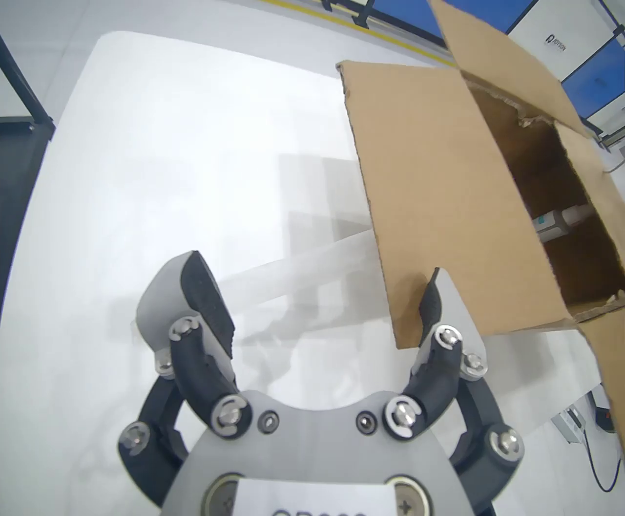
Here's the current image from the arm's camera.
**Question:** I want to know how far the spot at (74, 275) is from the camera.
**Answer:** 19.0 centimeters

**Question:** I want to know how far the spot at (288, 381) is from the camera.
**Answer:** 21.8 centimeters

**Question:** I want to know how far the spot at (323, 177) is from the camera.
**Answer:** 31.8 centimeters

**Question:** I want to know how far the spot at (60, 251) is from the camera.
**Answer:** 19.2 centimeters

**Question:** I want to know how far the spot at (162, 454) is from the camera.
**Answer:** 6.0 centimeters

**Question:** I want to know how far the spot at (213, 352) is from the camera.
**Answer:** 8.1 centimeters

